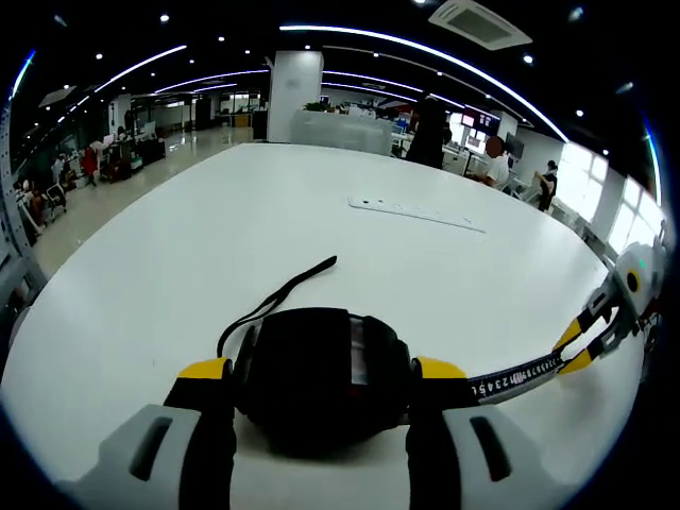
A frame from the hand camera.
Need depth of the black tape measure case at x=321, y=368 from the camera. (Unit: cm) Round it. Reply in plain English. The estimated depth of the black tape measure case at x=321, y=368 from the camera is 7 cm.
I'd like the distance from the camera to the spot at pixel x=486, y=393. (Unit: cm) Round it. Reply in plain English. The camera depth at the spot at pixel x=486, y=393 is 13 cm.
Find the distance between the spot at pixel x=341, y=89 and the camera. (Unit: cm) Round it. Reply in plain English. The range from the camera to the spot at pixel x=341, y=89 is 485 cm.
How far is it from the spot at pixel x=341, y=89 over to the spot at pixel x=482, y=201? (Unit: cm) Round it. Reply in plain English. The segment joining the spot at pixel x=341, y=89 and the spot at pixel x=482, y=201 has a length of 616 cm.
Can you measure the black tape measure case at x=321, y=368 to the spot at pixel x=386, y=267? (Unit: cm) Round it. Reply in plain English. Measured in 3D, the distance from the black tape measure case at x=321, y=368 to the spot at pixel x=386, y=267 is 21 cm.
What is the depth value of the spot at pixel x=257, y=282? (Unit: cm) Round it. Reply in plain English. In this image, the depth of the spot at pixel x=257, y=282 is roughly 22 cm.
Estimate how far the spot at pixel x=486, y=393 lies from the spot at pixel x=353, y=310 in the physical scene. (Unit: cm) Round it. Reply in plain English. The 3D distance between the spot at pixel x=353, y=310 and the spot at pixel x=486, y=393 comes to 14 cm.
